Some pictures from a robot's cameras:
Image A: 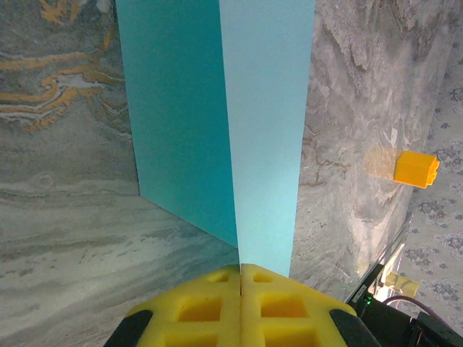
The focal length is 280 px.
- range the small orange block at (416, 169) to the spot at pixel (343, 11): 26.6 cm.
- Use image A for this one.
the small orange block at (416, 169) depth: 35.6 cm.
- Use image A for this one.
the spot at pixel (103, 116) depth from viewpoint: 8.1 cm.
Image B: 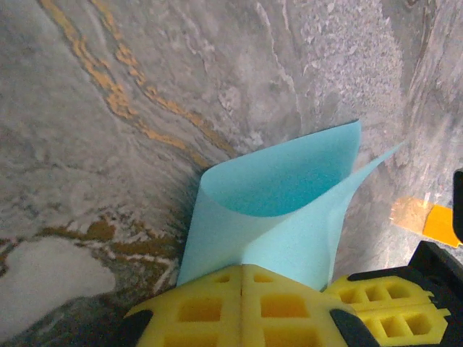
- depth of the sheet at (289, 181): 10.0 cm.
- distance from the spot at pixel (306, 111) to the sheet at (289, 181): 2.5 cm.
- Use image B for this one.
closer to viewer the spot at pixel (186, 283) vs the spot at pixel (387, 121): The spot at pixel (186, 283).
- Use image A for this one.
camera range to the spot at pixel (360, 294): 39.2 cm.
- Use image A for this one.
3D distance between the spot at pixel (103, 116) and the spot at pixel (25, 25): 2.7 cm.
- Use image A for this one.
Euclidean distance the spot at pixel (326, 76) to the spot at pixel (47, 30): 14.8 cm.
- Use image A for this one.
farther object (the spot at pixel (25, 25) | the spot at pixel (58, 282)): The spot at pixel (58, 282).
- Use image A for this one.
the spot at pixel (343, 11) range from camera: 16.8 cm.
